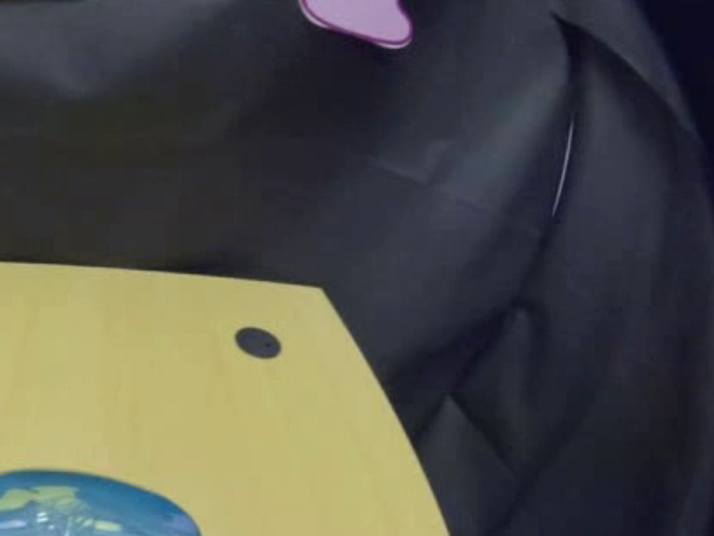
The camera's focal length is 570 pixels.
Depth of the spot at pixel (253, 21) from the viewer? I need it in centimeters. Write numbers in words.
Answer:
Sixty-one centimetres
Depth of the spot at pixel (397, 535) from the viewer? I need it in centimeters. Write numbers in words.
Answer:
Forty-seven centimetres
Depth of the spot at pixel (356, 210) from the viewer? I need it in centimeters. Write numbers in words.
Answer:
Eighty-one centimetres
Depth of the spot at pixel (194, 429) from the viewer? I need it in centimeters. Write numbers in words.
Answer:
Forty-nine centimetres
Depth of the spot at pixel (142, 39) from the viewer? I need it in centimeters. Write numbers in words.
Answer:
Fifty-seven centimetres
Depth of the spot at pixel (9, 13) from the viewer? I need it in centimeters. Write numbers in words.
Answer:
Fifty centimetres
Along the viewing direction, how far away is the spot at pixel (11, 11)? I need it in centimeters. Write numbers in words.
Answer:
Fifty centimetres
